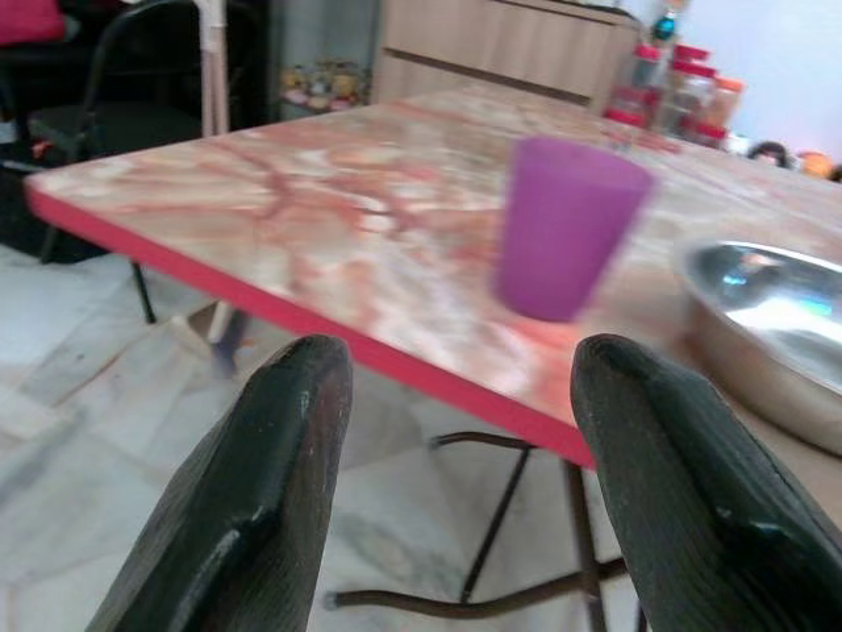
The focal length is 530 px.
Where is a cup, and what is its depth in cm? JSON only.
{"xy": [569, 228], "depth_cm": 25.5}
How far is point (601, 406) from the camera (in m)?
0.090
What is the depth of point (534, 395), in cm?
23.1
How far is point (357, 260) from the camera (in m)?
0.304
